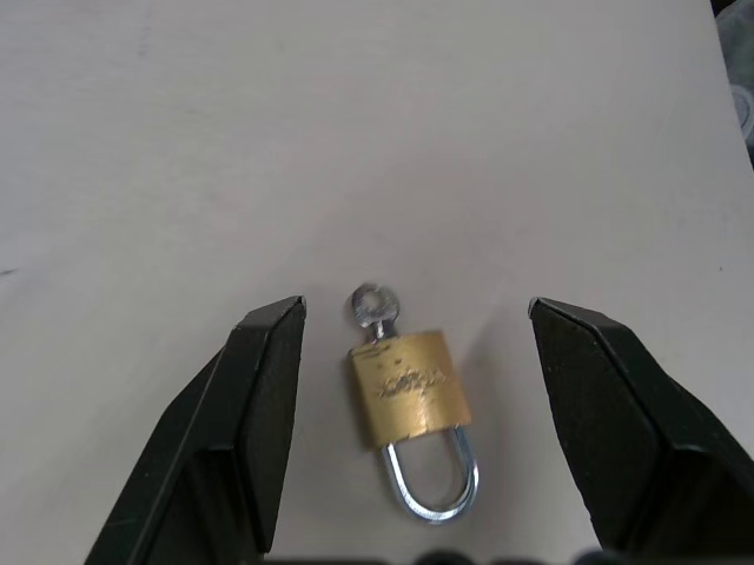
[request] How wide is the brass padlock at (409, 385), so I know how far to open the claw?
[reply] 23 mm.
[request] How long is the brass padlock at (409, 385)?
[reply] 56 mm.
